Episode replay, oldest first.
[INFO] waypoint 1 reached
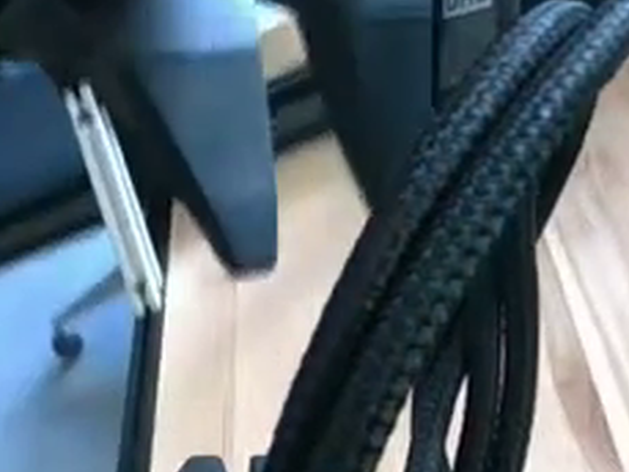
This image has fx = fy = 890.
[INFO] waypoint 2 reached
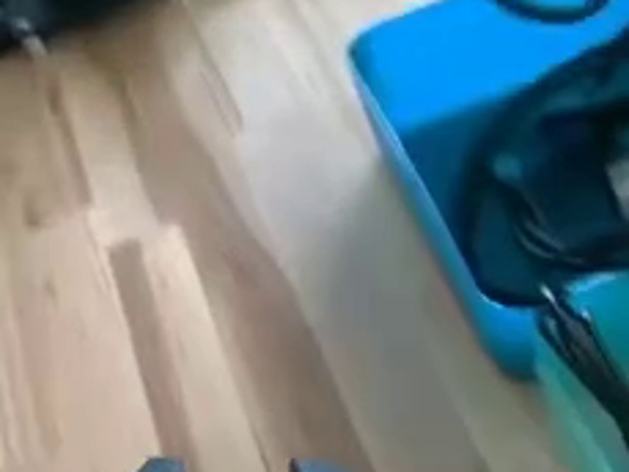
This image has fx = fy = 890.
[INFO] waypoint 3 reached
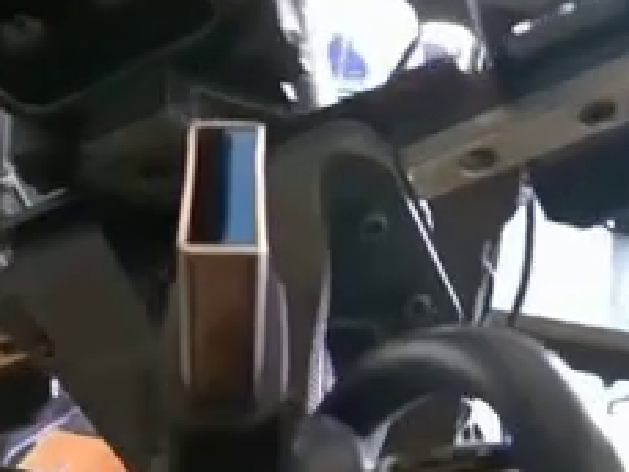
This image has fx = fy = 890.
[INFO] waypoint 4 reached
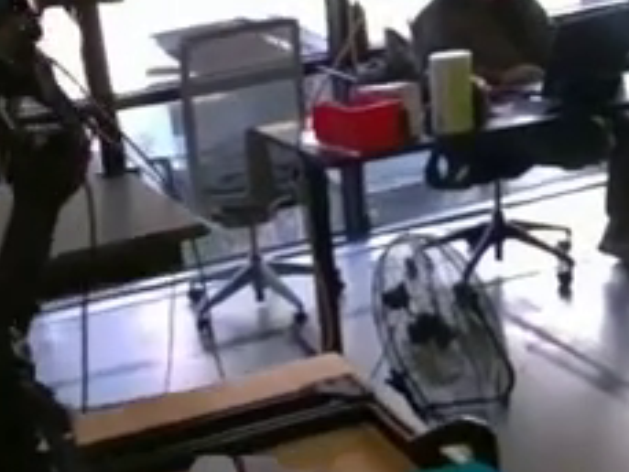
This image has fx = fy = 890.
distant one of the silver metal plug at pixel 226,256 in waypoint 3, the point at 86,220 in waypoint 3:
the point at 86,220 in waypoint 3
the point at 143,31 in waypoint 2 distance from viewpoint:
62 cm
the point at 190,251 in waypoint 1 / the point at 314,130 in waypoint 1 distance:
12 cm
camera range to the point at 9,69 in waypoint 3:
15 cm
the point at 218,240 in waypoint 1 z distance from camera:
19 cm
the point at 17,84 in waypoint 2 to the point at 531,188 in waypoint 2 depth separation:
15 cm
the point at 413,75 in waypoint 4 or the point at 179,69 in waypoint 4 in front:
the point at 413,75 in waypoint 4
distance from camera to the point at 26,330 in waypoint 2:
48 cm
